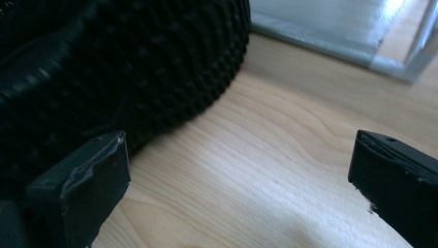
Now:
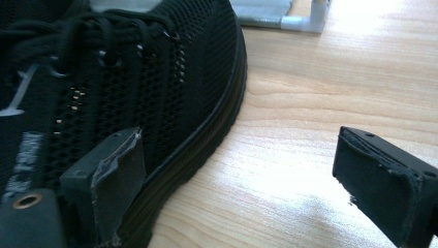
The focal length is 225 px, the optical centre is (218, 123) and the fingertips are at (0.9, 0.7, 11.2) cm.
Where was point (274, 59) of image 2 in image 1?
[351, 98]
